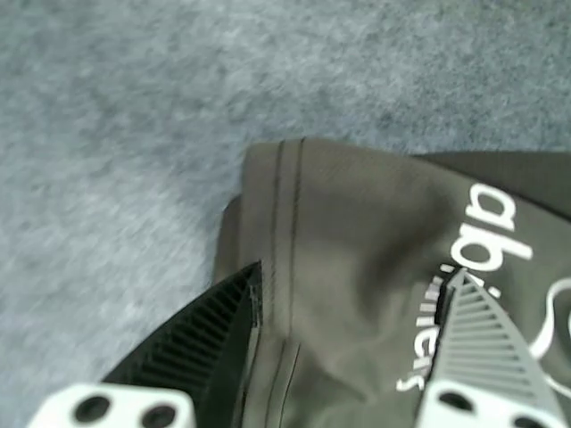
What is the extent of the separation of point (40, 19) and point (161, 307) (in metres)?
0.11

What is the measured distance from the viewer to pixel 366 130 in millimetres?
148

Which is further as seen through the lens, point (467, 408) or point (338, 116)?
point (338, 116)

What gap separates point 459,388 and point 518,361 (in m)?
0.02

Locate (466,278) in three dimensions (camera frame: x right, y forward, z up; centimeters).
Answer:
(5.3, 11.6, -1.9)

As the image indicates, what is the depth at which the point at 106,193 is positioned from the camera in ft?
0.50

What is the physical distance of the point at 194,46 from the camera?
0.462 ft

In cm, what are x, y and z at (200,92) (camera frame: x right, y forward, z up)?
(-2.8, 14.5, 4.2)

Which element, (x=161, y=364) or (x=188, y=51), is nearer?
(x=161, y=364)

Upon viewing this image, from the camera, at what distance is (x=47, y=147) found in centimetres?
14.9

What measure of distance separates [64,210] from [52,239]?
13 mm

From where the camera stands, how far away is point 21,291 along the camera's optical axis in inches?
6.40

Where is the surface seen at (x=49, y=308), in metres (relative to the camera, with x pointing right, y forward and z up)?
(-0.092, 0.164, -0.040)

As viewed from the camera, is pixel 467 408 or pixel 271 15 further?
pixel 271 15

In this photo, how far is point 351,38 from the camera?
142 millimetres

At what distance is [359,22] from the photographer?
0.14 meters

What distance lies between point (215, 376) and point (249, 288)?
35 mm

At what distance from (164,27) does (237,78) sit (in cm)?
3.0

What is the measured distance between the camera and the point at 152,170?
151 mm

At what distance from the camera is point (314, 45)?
14.1cm

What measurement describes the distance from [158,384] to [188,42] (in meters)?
0.11
